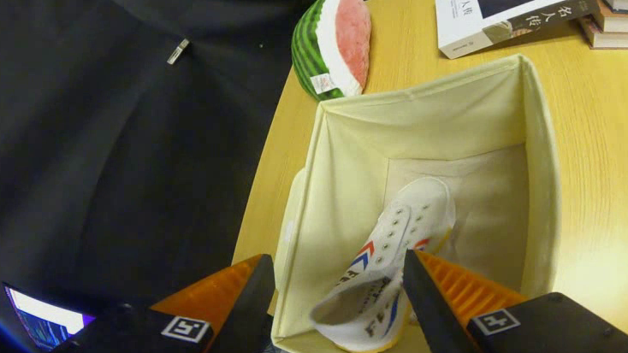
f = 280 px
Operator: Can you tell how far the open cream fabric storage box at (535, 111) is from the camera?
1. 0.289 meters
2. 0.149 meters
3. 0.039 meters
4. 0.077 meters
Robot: 2.
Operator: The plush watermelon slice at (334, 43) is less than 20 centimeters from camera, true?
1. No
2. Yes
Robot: 1.
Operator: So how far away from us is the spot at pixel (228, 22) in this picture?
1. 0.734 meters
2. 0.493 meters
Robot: 1.
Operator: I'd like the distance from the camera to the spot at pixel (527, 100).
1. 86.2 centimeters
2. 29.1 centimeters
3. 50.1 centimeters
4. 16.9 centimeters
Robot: 4.
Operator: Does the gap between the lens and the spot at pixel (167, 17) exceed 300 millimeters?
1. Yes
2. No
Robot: 1.
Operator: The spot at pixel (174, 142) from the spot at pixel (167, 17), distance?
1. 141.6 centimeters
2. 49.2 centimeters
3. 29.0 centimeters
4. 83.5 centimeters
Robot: 2.
